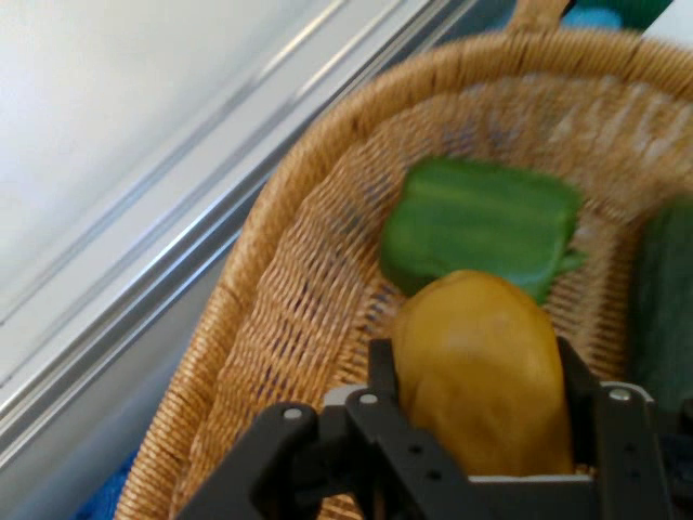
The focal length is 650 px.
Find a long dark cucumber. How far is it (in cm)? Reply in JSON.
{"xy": [663, 302], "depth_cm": 27.8}
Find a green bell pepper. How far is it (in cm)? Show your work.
Location: (475, 232)
Endpoints: (384, 224), (573, 235)
Span in the image = √((573 − 384)² + (235 − 224)²) = 189 px
Actual span ≈ 7.8 cm
Depth = focal length × actual span ÷ span in the image = 650 × 7.8 ÷ 189 = 26.8 cm
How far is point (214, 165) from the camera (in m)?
0.408
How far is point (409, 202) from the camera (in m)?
0.286
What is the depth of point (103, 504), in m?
0.523
